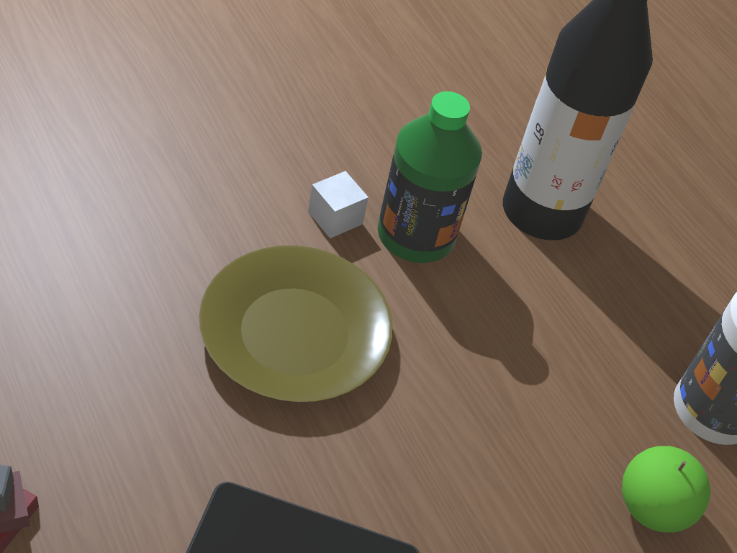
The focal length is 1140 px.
Measure how far the bottle at pixel column 430, row 181 and the plate at pixel column 295, row 323 are from each other. Answer in cm. Roughly is fine. Tell me briefly.

It comes to 16 cm.

Determine whether the block at pixel column 337, row 204 is located at a distance greater than 50 cm from the camera.

Yes.

Tell which is farther away: point column 296, row 111 or the plate at pixel column 295, row 323. Tell me briefly.

Farther: point column 296, row 111

I want the one farther from the camera, the bottle at pixel column 430, row 181 or point column 531, row 91. Tell me briefly.

Point column 531, row 91 is the farther one.

What's the distance to point column 294, row 194 from the camera position, in cm? Roughly is fine. Tell me briefly.

Close to 100 cm.

Need depth of point column 204, row 42 from the camera. Answer in cm. Roughly is fine. Tell me briefly.

Close to 111 cm.

Tell me if point column 680, row 473 is farther away than point column 585, row 178.

No.

